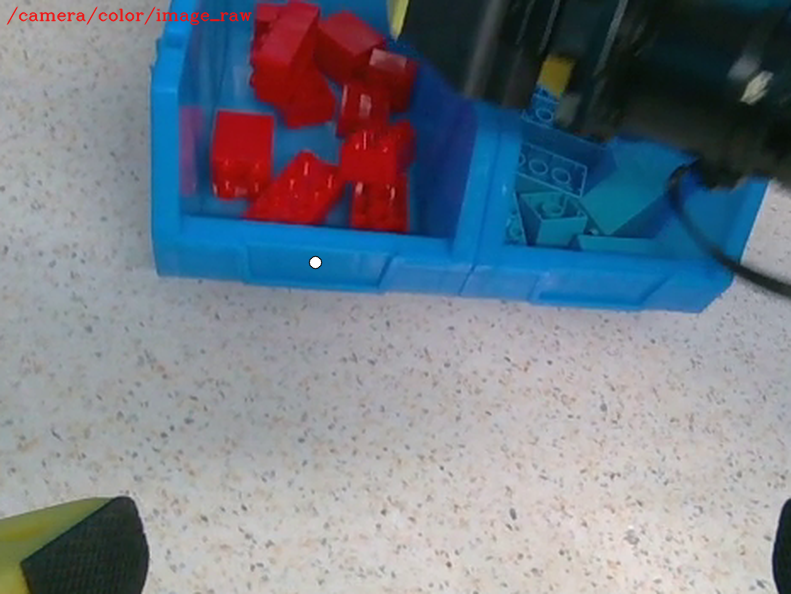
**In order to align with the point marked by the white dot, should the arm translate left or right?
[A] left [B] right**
A

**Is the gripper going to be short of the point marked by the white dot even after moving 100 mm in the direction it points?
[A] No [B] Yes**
B

